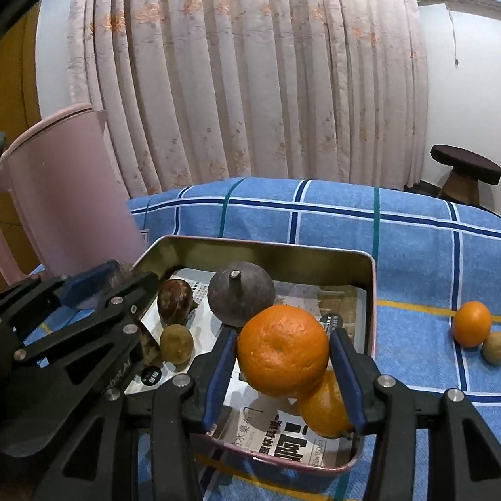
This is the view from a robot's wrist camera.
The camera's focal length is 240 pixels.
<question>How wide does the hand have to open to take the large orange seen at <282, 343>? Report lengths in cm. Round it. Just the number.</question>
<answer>4</answer>
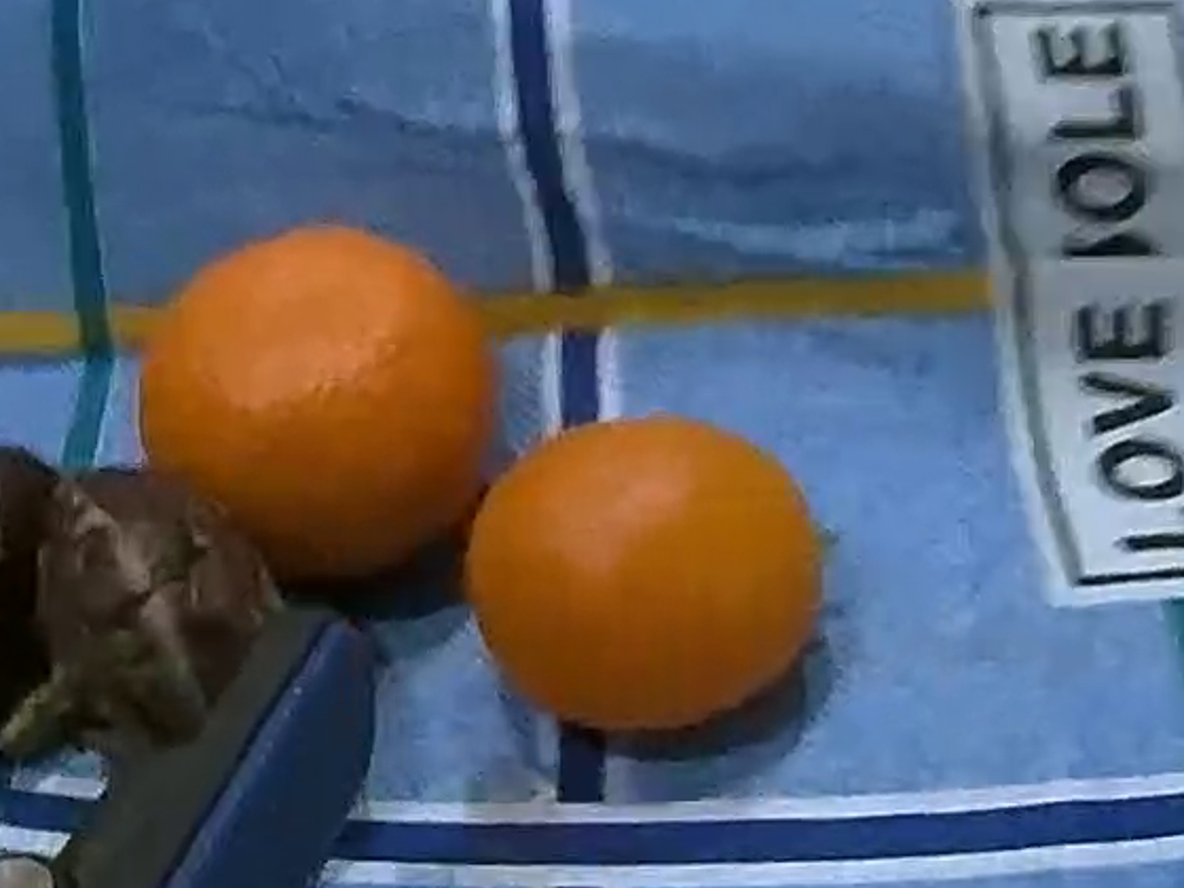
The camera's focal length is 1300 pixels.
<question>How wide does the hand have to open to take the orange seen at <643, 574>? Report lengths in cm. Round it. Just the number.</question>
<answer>4</answer>
